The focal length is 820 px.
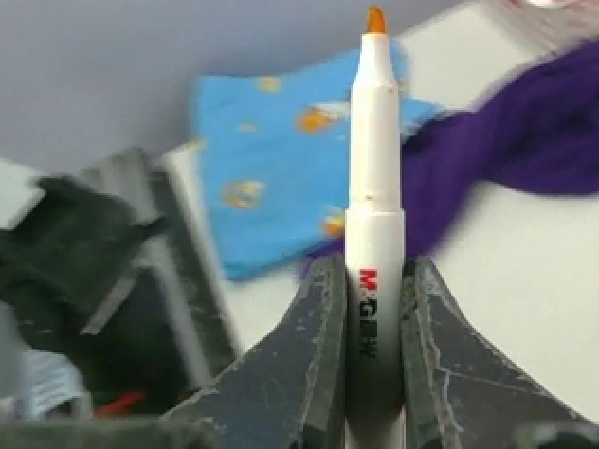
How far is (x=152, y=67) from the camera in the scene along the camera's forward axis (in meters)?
0.81

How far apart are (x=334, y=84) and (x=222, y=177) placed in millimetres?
145

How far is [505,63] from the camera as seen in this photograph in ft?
2.33

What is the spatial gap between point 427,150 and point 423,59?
0.18 metres

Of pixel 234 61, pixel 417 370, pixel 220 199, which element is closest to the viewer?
pixel 417 370

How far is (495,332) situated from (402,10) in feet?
1.51

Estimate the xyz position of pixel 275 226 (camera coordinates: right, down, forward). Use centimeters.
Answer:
(-1.6, 0.1, 62.7)

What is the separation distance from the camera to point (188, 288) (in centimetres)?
64.5

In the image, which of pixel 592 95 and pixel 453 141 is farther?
pixel 453 141

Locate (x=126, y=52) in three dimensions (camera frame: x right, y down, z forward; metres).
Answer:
(-0.162, -0.165, 0.793)

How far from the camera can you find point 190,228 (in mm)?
705

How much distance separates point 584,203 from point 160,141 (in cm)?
45.9

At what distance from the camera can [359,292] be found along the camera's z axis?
125mm

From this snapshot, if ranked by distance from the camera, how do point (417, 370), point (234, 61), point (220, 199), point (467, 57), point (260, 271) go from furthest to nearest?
point (234, 61), point (467, 57), point (220, 199), point (260, 271), point (417, 370)

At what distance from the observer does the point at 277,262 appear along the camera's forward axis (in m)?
0.61

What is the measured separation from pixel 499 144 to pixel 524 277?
0.11 m

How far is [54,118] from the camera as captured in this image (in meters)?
0.81

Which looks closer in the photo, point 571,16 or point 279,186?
point 571,16

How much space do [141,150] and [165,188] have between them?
98mm

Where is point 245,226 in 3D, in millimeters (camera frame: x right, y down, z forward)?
(-40, 1, 643)

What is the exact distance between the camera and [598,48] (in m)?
0.60

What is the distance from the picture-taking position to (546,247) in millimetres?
533
